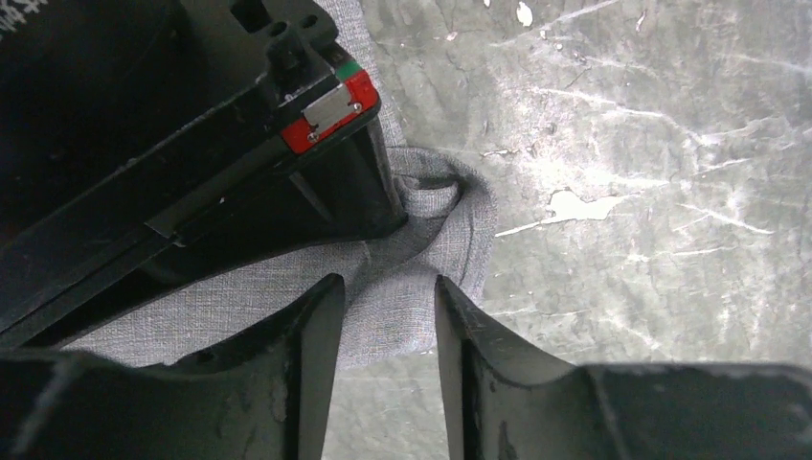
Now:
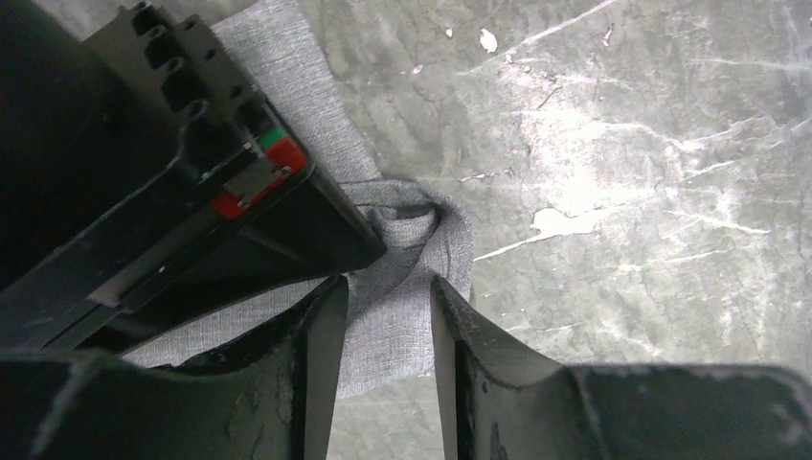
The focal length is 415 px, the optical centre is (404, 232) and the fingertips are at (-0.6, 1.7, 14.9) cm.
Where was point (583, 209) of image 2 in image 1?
[599, 195]
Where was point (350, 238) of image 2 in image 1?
[379, 202]
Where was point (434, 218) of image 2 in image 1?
[456, 190]
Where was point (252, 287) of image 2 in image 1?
[280, 243]
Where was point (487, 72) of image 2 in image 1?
[520, 46]
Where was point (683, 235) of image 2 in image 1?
[692, 229]
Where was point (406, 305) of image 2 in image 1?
[423, 276]
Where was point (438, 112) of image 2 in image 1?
[467, 82]
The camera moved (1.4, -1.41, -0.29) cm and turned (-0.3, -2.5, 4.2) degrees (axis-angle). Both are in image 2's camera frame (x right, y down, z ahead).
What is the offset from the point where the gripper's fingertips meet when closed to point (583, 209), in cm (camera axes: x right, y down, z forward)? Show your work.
In image 1: (599, 195)
Lens distortion: small
With the camera's turn undone = (599, 195) rotated by (0.3, 2.5, -4.2) degrees = (618, 177)
Disparity in x = 618 − 583 = 35 px
Pixels from centre = 618 − 404 = 214 px
Depth = (focal length × move right − pixels from centre × move ahead) / disparity = (415 × 1.4 − 214 × (-0.29)) / 35 = (581 − (-62.06)) / 35 = 643.06 / 35 = 18.4 cm
Right of the camera = (x − centre x) × depth / focal length = (583 − 404) × 18.4 / 415 = 7.9 cm
Down from the camera = (y − centre y) × depth / focal length = (209 − 232) × 18.4 / 415 = -1.0 cm
Offset = (right, down, depth) − fingertips = (7.9, -1.0, 18.4) − (-0.6, 1.7, 14.9) = (8.5, -2.7, 3.5) cm
Between the fingers? no
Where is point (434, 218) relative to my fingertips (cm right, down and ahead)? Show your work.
In image 1: (456, 190)
Lens distortion: small
With the camera's turn undone = (456, 190) rotated by (0.3, 2.5, -4.2) degrees = (471, 183)
Disparity in x = 471 − 434 = 37 px
Pixels from centre = 471 − 404 = 67 px
Depth = (focal length × move right − pixels from centre × move ahead) / disparity = (415 × 1.4 − 67 × (-0.29)) / 37 = (581 − (-19.43)) / 37 = 600.43 / 37 = 16.2 cm
Right of the camera = (x − centre x) × depth / focal length = (434 − 404) × 16.2 / 415 = 1.2 cm
Down from the camera = (y − centre y) × depth / focal length = (218 − 232) × 16.2 / 415 = -0.5 cm
Offset = (right, down, depth) − fingertips = (1.2, -0.5, 16.2) − (-0.6, 1.7, 14.9) = (1.8, -2.2, 1.3) cm
Between the fingers? no
